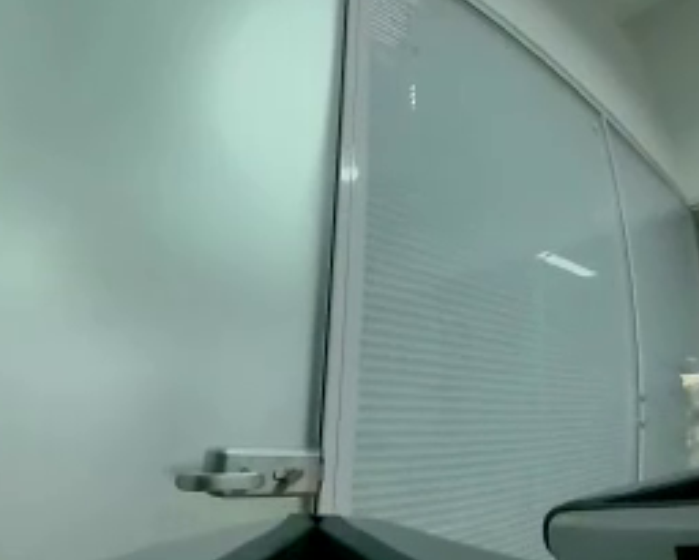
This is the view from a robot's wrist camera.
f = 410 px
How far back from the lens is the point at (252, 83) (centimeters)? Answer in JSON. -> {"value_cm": 69.5}
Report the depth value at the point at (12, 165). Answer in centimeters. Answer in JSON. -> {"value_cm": 45.6}
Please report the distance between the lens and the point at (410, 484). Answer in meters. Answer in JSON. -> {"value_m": 0.659}
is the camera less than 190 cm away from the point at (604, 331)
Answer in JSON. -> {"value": true}
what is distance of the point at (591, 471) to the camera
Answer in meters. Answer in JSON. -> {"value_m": 1.018}
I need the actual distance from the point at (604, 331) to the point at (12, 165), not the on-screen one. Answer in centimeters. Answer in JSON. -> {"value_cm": 150.8}
